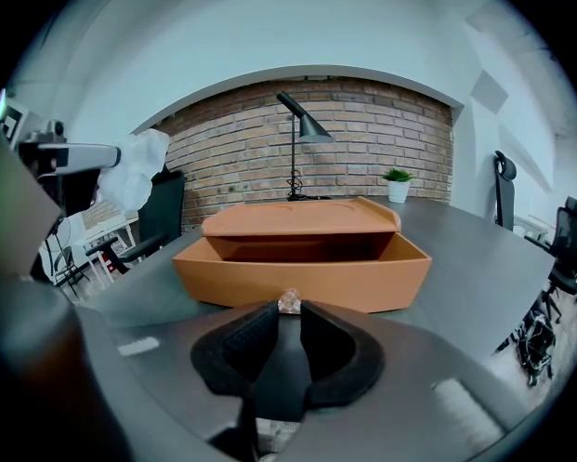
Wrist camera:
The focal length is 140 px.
pixel (263,216) depth value (m): 0.19
measured distance pixel (284,113) to pixel (263,216) (m): 0.75
line length pixel (169,275) to pixel (224,179) (m): 0.74
lens-to-pixel (407,179) distance (m): 0.50
